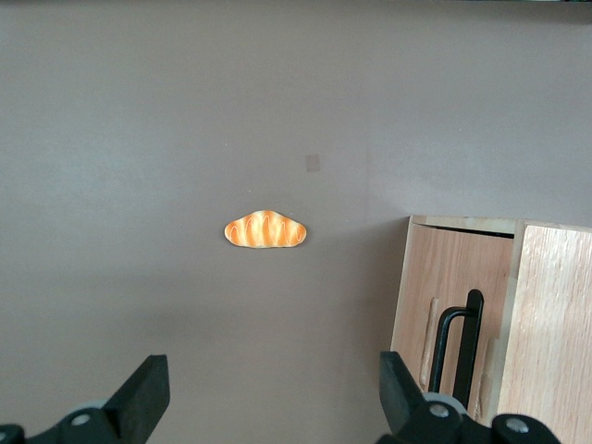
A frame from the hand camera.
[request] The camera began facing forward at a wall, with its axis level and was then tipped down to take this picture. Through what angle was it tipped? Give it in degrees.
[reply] 88
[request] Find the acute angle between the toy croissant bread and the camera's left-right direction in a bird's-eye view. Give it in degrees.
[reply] 0
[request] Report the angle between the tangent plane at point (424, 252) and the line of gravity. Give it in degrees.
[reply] 1
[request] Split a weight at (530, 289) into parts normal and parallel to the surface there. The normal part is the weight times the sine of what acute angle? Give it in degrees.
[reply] 89
